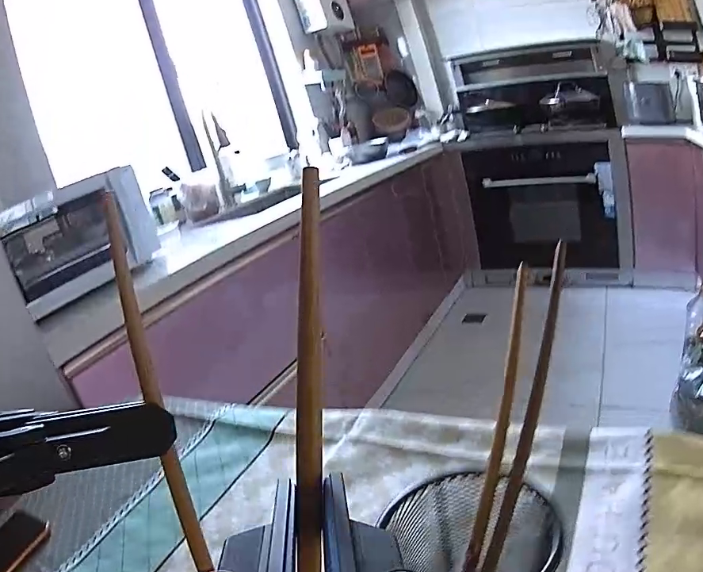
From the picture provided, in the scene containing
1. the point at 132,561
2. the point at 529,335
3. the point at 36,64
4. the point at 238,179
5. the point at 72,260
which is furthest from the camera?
the point at 529,335

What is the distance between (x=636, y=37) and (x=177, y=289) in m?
2.592

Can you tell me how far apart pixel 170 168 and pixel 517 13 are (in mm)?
2070

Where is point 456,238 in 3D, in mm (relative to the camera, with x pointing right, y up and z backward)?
(547, 258, -2515)

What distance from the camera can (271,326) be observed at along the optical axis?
120.5cm

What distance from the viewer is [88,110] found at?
145.1cm

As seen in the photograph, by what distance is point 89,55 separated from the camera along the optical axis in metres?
1.454

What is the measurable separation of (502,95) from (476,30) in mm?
486

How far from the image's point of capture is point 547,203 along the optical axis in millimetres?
2248

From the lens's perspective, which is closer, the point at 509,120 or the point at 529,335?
the point at 529,335

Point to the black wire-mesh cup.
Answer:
(468, 523)

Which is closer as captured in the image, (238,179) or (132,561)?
(132,561)

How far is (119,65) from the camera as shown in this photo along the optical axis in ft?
5.165

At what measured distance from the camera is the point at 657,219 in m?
1.996

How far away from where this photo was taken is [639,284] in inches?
84.75

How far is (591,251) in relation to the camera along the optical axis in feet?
7.315

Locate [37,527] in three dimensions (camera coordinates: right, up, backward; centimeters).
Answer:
(-31.4, -23.1, -36.8)

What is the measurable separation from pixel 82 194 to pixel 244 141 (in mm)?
1377
